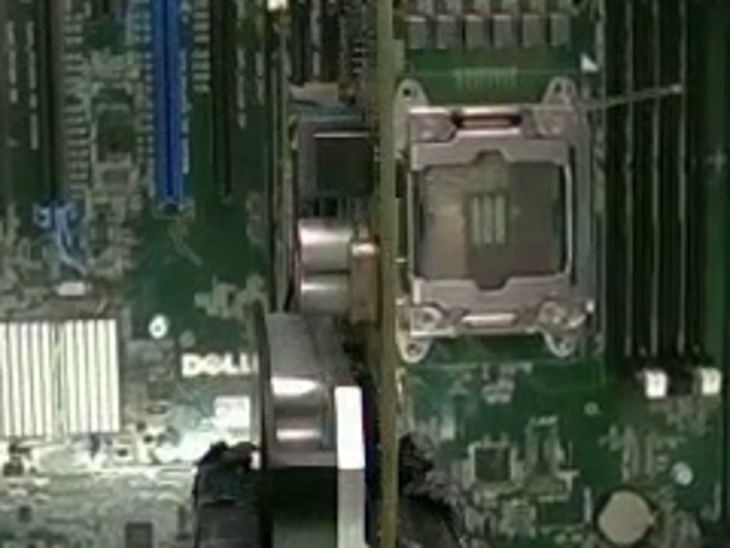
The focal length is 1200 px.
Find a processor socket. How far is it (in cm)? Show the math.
Pixel: (497, 172)
Edge pixels: (494, 108), (494, 333)
Size in pixels = 333 - 108 = 225 px
Physical size ≈ 8.2 cm
Depth = focal length · physical size / size in pixels = 1200 · 8.2 / 225 = 43.7 cm
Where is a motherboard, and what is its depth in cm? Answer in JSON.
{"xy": [114, 123], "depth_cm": 43.0}
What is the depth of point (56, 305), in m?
0.432
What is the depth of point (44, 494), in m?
0.437
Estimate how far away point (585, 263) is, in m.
0.441
